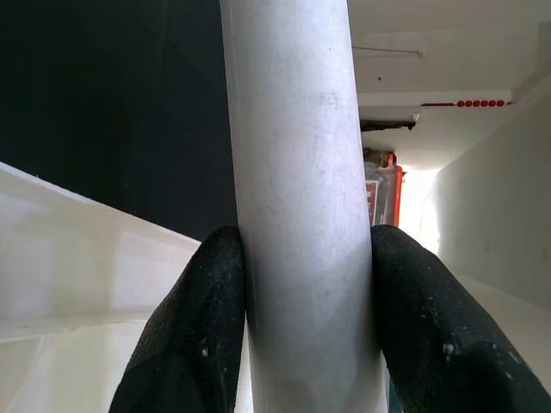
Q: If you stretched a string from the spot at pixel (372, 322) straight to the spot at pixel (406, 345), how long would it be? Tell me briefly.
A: 0.013 metres or so.
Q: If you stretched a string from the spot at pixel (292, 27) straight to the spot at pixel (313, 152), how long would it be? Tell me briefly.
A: 0.030 metres or so.
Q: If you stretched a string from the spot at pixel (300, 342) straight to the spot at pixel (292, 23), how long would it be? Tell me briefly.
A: 0.072 metres or so.
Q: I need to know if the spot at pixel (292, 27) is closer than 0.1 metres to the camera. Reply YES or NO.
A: YES
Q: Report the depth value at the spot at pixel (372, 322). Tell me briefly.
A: Depth: 0.079 metres.
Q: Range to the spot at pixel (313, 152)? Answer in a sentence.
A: It's 0.080 metres away.
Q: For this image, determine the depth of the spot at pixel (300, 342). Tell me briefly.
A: Depth: 0.077 metres.
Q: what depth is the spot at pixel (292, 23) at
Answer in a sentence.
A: It's 0.081 metres away.
